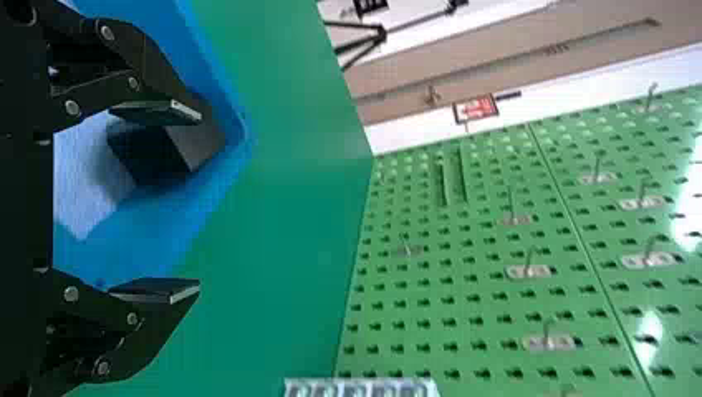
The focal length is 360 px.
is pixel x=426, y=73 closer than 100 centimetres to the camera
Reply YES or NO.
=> NO
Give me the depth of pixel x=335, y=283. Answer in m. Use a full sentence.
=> In this image, the depth of pixel x=335, y=283 is roughly 0.767 metres.
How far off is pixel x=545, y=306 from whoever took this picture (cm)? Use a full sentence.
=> From where the picture was taken, pixel x=545, y=306 is about 64.3 centimetres away.
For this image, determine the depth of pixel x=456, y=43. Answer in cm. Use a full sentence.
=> The distance between the lens and pixel x=456, y=43 is 212.2 centimetres.
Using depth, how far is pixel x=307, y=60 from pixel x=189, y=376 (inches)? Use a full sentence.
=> Measured in 3D, the distance from pixel x=307, y=60 to pixel x=189, y=376 is 28.8 inches.
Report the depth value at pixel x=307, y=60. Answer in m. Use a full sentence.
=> The distance between the lens and pixel x=307, y=60 is 0.876 metres.
